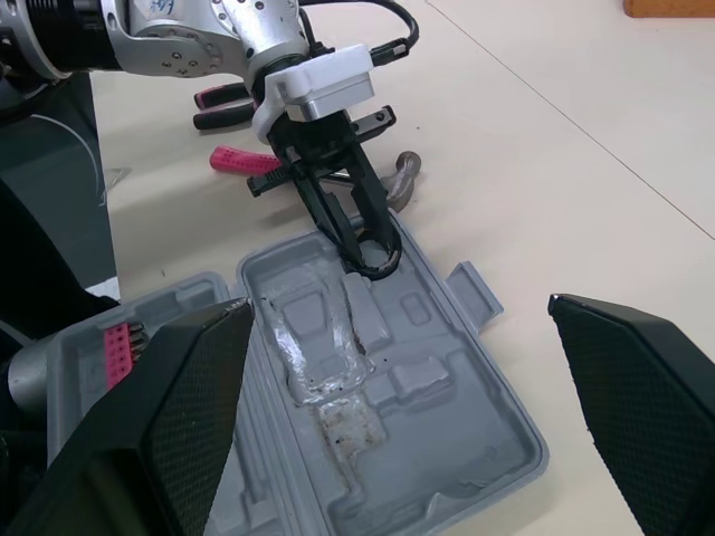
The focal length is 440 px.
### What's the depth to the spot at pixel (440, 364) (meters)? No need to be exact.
0.26 m

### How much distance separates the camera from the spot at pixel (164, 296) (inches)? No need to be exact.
12 in

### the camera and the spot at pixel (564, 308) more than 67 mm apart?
Yep

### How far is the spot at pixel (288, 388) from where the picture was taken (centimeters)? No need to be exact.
26 cm

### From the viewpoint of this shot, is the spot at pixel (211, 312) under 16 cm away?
Yep

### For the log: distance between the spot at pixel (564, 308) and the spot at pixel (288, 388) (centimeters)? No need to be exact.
20 cm

